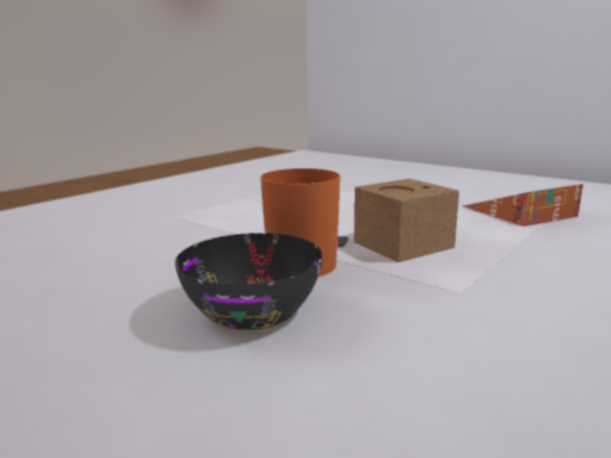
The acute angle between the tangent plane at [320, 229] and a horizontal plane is 87 deg.
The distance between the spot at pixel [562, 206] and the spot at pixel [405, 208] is 24.6 cm.
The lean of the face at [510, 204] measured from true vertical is 0 deg.
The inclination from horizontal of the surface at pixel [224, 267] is 62 deg.
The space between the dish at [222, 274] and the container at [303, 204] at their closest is 0.7 cm.
